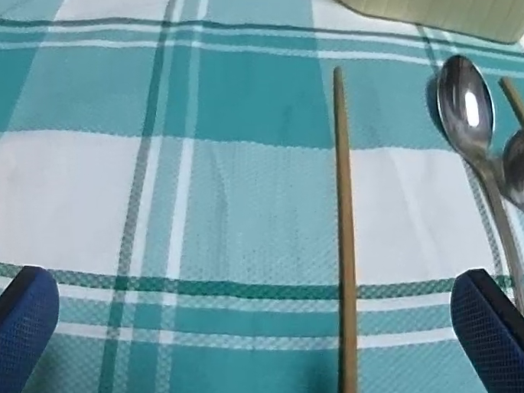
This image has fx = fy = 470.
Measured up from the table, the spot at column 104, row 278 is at 0 mm.
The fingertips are 61 mm off the table.
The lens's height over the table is 184 mm.
